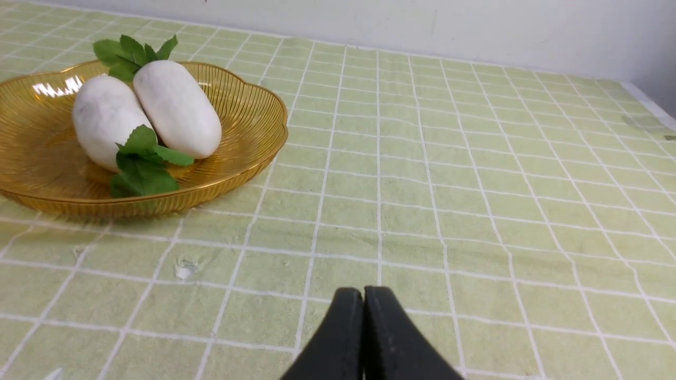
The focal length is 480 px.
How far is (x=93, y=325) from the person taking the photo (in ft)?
0.885

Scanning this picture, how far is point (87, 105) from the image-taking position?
0.368 meters

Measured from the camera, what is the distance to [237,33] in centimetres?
71.6

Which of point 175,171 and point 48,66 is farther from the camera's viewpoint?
point 48,66

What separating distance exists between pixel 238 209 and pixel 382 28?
466mm

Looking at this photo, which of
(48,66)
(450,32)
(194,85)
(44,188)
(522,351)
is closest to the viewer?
(522,351)

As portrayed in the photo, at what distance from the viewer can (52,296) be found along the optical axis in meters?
0.282

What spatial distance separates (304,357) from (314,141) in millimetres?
405

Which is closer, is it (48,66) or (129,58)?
(129,58)

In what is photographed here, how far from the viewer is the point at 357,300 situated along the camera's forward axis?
0.106 meters

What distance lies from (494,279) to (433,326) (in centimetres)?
7.0

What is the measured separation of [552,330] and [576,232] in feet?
0.412

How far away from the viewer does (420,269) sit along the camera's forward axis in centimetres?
34.2

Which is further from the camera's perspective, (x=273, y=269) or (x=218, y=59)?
(x=218, y=59)

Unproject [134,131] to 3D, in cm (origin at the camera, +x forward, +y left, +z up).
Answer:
(35.0, 15.5, 4.9)

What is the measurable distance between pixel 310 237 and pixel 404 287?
7.9 centimetres

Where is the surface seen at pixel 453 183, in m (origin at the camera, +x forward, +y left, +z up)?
(0.448, -0.099, 0.014)

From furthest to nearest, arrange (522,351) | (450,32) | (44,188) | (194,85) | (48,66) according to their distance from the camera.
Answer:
(450,32) → (48,66) → (194,85) → (44,188) → (522,351)

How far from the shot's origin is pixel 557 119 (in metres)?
0.606

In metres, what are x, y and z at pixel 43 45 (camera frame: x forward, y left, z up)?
(0.589, 0.374, 0.188)

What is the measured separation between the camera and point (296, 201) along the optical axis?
39.0 cm

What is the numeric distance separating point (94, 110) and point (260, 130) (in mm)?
135

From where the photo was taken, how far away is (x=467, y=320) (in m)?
0.309
